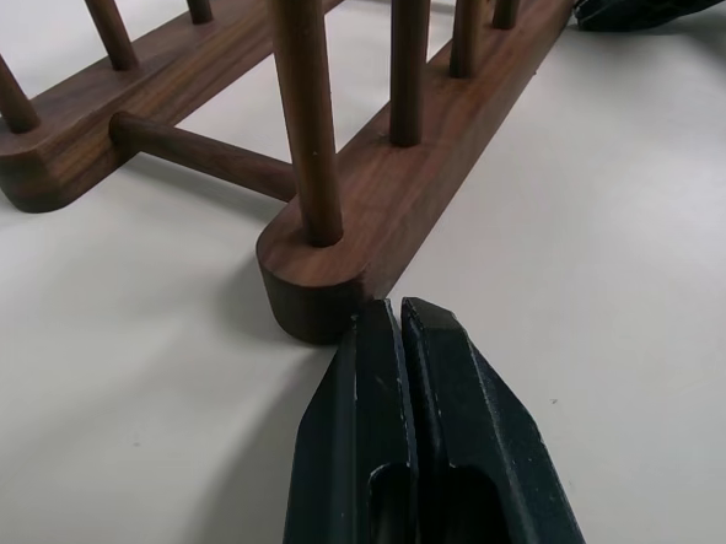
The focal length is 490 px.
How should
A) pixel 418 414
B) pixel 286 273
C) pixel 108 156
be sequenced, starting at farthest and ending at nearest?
pixel 108 156
pixel 286 273
pixel 418 414

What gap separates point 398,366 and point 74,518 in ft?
0.205

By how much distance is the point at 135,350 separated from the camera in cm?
10.4

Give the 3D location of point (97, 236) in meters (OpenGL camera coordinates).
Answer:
(-0.071, 0.010, -0.128)

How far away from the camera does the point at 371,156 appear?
116mm

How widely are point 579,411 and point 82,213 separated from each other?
136 millimetres

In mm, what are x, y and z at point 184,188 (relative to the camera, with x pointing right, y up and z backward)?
(-52, 25, -141)

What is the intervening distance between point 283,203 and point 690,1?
0.181 m

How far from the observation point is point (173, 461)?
8.8 cm

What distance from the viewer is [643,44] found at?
19.2cm

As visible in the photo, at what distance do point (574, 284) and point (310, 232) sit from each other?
0.064 metres

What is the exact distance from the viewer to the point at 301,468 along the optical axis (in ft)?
0.203

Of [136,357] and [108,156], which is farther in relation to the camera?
[108,156]

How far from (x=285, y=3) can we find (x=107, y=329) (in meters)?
0.080

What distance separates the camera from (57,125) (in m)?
0.133

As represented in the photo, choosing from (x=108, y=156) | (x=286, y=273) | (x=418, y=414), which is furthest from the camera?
(x=108, y=156)

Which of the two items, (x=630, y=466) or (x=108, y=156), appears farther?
(x=108, y=156)

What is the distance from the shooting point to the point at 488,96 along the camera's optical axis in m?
0.134

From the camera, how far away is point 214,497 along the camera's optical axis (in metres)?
0.084

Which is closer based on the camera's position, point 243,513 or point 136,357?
point 243,513

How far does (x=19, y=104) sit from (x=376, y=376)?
0.418 ft

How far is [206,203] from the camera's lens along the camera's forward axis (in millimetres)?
136

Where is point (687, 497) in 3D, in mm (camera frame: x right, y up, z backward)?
(56, -39, -84)
